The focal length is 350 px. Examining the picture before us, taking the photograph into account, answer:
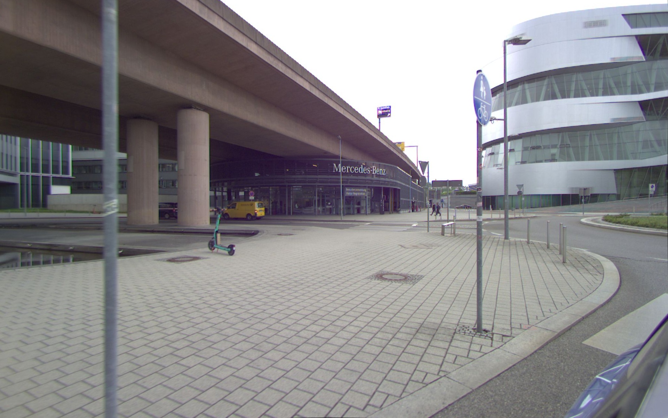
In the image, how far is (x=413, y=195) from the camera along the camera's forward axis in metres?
73.5

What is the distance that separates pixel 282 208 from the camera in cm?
5312

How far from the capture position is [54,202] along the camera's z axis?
53.3 metres

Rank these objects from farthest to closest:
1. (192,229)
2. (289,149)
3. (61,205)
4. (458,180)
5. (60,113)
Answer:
1. (61,205)
2. (289,149)
3. (60,113)
4. (458,180)
5. (192,229)

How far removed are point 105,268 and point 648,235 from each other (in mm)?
20885

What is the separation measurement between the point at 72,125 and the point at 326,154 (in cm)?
2673

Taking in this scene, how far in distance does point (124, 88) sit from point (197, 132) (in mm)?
22051

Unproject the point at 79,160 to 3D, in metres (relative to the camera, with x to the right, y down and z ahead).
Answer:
(-57.34, -9.84, 79.15)

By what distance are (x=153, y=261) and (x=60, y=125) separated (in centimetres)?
2838

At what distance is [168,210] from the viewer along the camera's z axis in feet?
129

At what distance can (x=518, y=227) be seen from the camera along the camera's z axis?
21.2 meters

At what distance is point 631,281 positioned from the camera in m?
7.03

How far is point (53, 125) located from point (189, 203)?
15.9m

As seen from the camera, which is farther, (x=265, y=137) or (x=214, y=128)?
(x=265, y=137)

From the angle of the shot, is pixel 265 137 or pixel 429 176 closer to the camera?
pixel 429 176

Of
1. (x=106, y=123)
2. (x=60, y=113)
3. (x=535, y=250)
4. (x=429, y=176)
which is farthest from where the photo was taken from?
(x=106, y=123)

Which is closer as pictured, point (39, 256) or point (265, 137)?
point (39, 256)

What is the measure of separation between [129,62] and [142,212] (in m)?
25.3

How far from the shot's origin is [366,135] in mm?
46678

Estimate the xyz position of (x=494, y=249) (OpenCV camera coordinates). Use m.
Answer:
(5.19, 1.33, 10.82)

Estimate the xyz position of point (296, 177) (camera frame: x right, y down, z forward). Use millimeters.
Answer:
(-4221, -3348, 44257)

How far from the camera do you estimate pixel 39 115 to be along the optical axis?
2709 cm

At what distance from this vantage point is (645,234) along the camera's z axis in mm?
16411
